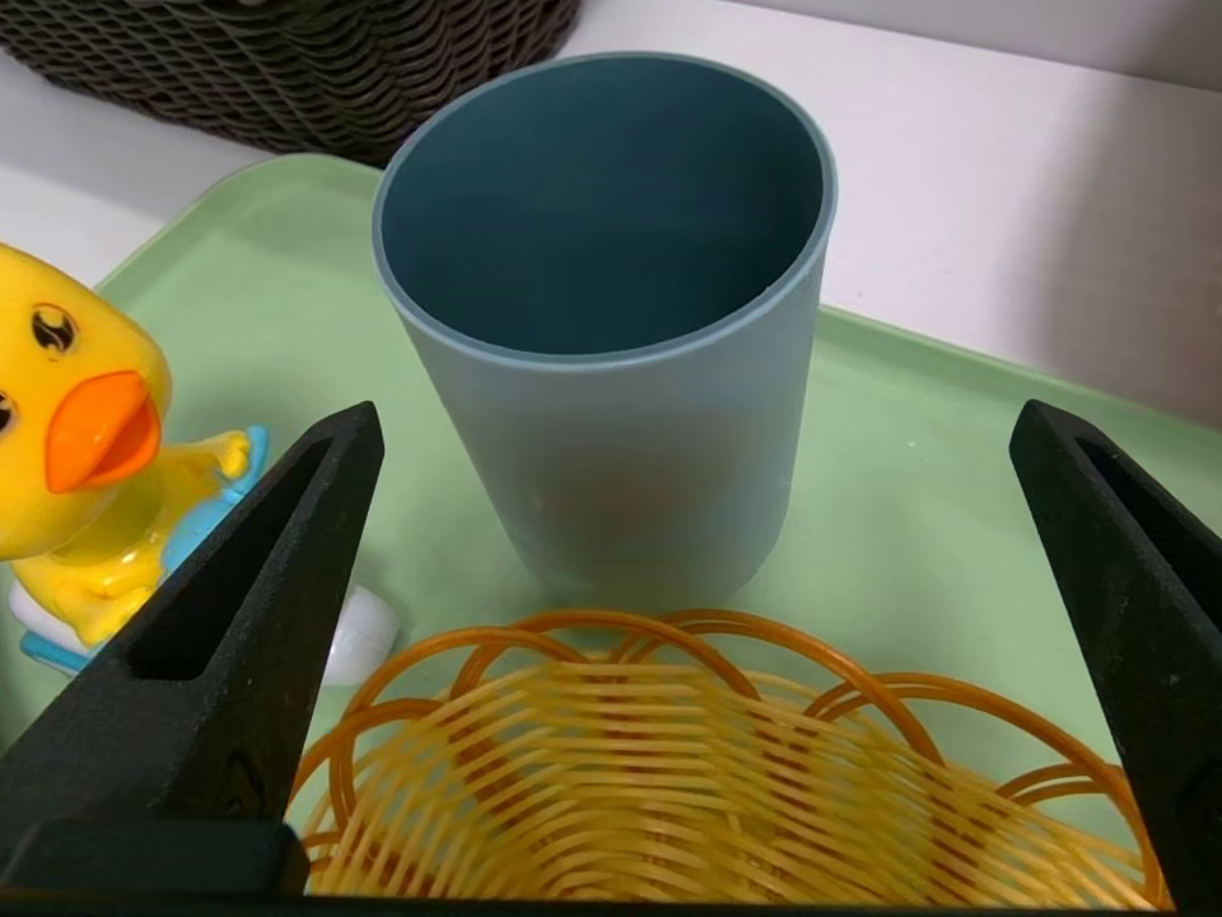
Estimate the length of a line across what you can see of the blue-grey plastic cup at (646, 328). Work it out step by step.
Physical span: about 6.5 cm
Endpoints: (383, 285), (810, 355)
Apparent span = sqrt((810 - 383)^2 + (355 - 285)^2) = 433 px
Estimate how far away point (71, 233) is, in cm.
31.3
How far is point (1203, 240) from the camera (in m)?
0.25
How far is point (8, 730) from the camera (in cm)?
19.9
